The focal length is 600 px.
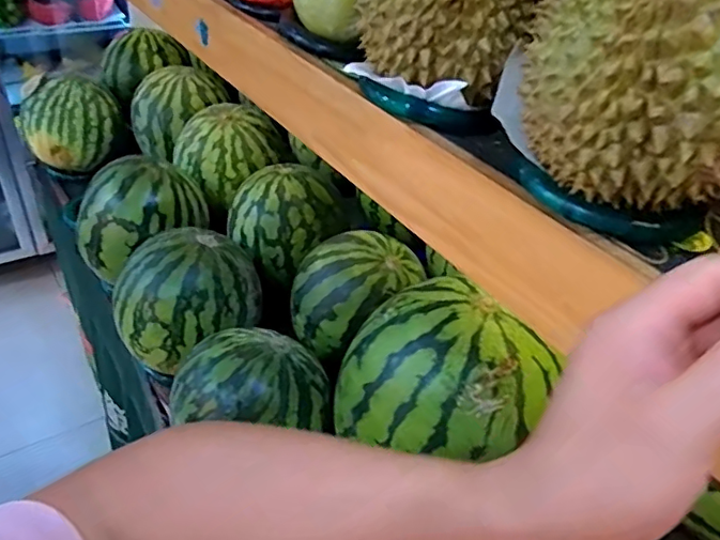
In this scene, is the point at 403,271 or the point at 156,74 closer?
the point at 403,271

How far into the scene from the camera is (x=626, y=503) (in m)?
0.205

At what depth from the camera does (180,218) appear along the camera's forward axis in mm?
1027

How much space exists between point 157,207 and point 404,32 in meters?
0.622

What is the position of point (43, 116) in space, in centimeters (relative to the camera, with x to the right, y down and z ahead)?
(-70.9, -34.5, 130.9)

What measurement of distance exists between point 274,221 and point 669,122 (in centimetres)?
66.3

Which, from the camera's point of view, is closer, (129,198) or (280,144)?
(129,198)

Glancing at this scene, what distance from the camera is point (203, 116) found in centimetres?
112.1

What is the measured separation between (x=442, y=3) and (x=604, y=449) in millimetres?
392

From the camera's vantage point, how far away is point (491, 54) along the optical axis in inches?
19.70

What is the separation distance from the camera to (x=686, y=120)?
34.9 cm

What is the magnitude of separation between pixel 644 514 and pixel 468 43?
397mm

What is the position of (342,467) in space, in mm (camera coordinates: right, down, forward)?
(-8, 94, 282)

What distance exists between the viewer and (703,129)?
0.348 m

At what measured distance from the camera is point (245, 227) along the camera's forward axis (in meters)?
0.952

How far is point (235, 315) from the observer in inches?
32.46

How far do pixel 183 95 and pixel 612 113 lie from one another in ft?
3.393

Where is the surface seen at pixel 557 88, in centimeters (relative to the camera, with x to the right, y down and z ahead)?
(12.5, -11.5, 38.6)

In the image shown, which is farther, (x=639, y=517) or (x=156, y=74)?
(x=156, y=74)

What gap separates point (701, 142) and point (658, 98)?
0.117 ft

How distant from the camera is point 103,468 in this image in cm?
33.1

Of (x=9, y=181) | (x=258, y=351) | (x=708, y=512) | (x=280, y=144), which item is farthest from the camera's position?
(x=9, y=181)

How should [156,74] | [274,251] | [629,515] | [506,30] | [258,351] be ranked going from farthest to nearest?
[156,74], [274,251], [258,351], [506,30], [629,515]
